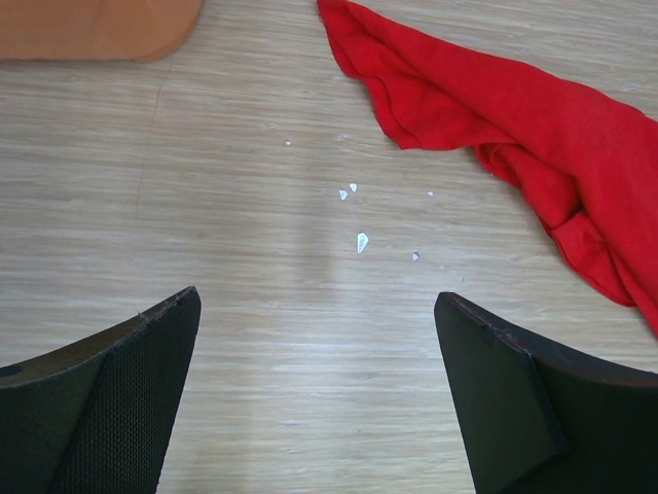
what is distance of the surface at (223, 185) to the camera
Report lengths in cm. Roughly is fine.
31
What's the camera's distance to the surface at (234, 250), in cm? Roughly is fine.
32
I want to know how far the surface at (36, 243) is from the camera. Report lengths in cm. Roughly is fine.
30
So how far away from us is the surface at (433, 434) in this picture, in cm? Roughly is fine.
34
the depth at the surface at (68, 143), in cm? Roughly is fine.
30
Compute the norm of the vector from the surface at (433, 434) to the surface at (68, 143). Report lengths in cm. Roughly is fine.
37
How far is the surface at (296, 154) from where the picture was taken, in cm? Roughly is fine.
32
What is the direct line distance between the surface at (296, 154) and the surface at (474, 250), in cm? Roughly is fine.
17
